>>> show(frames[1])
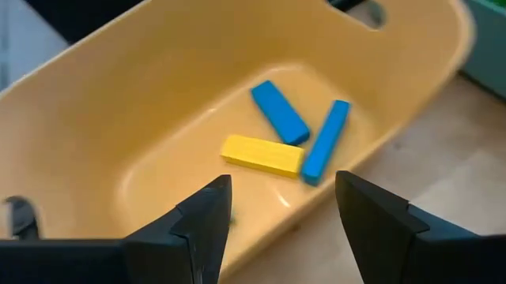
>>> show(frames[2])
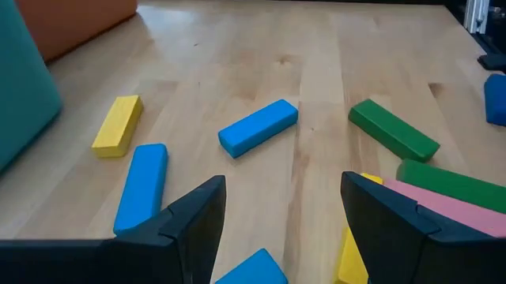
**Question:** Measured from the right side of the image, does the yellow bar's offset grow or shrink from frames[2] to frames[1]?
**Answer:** shrink

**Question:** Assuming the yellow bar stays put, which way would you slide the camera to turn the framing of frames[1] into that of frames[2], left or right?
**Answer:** right

